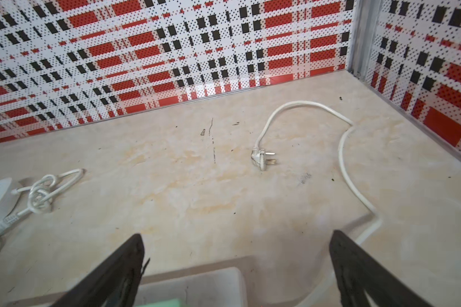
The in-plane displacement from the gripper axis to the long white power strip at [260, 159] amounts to 4.0 cm to the right and 6.8 cm down.
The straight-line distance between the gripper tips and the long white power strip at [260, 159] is 20.0 cm.
